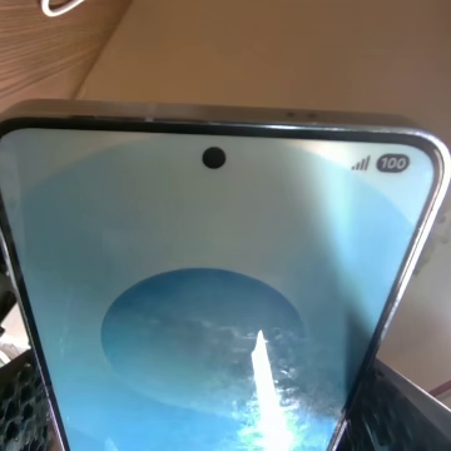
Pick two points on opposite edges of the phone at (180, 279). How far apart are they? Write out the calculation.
Actual span ≈ 7.2 cm
Edges: (12, 273), (402, 288)
Span in the image = √((402 − 12)² + (288 − 273)²) = 390 px
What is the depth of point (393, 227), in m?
0.068
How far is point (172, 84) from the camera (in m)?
0.815
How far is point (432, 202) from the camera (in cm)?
6.5
